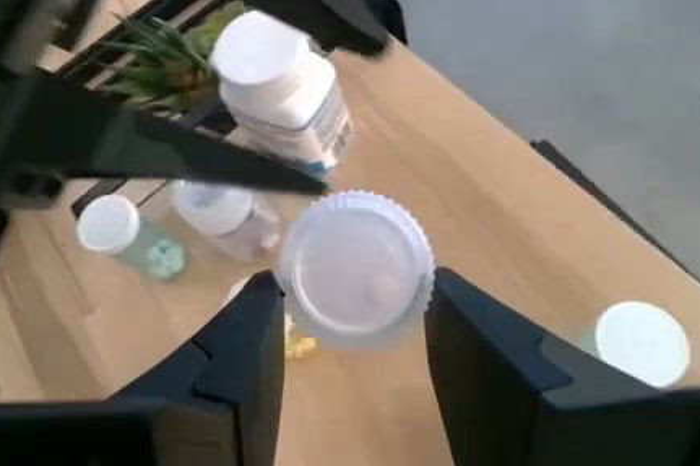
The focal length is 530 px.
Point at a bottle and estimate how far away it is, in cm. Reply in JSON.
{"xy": [120, 234], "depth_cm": 22.6}
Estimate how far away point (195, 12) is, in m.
0.53
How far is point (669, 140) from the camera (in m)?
1.24
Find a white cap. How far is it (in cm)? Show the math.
Position in the image: (354, 267)
Opposite edges: (338, 344), (375, 194)
Size in the image = √((375 − 338)² + (344 − 194)²) = 154 px
Physical size ≈ 2.9 cm
Depth = focal length × physical size ÷ size in the image = 530 × 2.9 ÷ 154 = 10.0 cm
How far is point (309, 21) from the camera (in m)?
0.15
